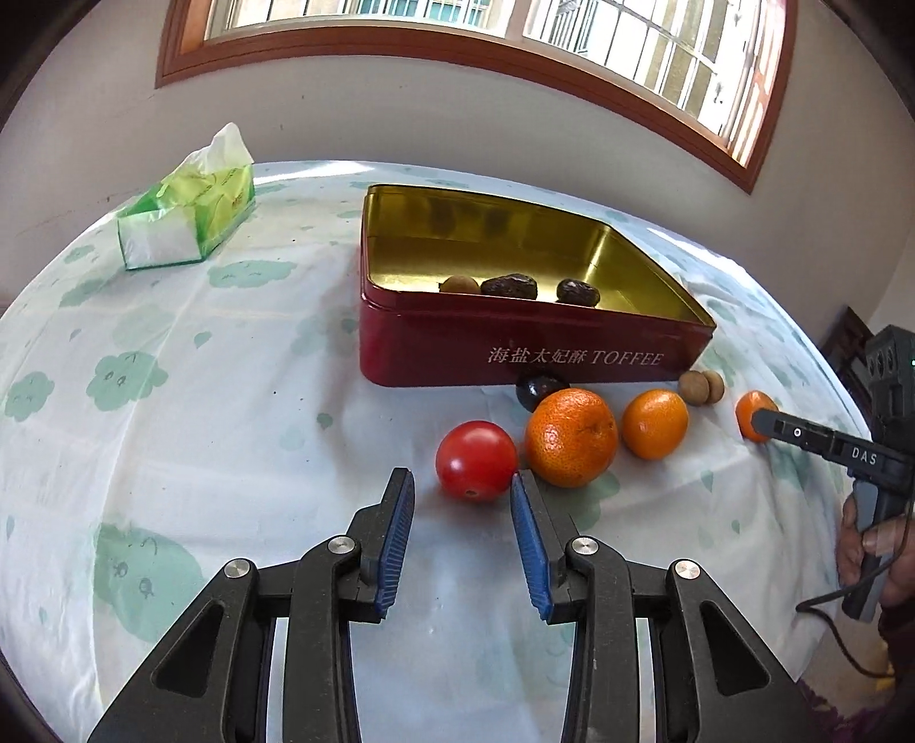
So how far away from us is the red toffee tin in this picture? Round it.
Answer:
17 cm
From this photo, how wide is the red tomato? Round it.
Answer:
3 cm
How far is the red tomato at (476, 459) to the dark plum at (537, 388)? Round it.
Answer:
6 cm
Which of these is closer to the viewer: the green tissue pack or the red tomato?
Answer:
the red tomato
